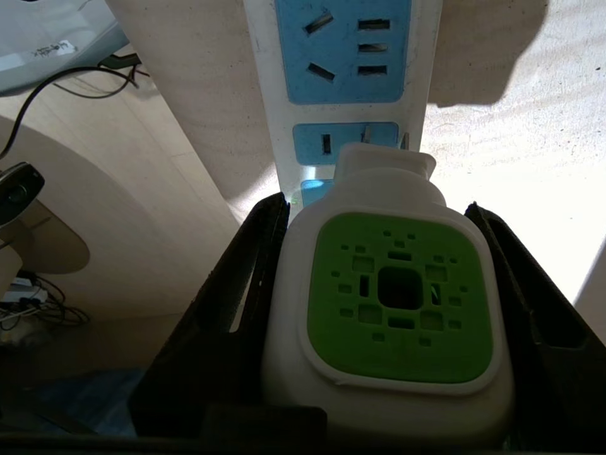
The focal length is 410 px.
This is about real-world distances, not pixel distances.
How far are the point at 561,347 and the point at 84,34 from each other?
2.792 ft

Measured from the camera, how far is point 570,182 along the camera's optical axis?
0.625 ft

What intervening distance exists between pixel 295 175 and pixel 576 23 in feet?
0.371

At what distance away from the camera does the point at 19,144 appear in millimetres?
1305

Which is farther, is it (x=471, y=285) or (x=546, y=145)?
(x=546, y=145)

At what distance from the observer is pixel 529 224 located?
21.6cm

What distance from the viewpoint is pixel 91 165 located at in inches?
52.68

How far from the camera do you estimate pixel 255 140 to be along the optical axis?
0.623ft

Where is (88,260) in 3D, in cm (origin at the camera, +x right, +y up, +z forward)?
(-87.4, -13.6, 176.6)

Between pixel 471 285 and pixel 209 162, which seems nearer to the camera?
pixel 471 285

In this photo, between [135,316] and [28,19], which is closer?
[28,19]

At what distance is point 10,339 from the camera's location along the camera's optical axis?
7.101 feet

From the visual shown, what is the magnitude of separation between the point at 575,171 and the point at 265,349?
17.9cm

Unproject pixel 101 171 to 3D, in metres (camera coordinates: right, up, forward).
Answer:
(-0.630, 0.177, 1.359)

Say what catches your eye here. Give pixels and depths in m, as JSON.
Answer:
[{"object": "power strip", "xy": [346, 63], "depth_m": 0.124}]

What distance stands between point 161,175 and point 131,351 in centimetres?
110.8

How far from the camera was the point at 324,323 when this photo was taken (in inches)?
3.16

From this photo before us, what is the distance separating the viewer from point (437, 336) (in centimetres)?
7.9
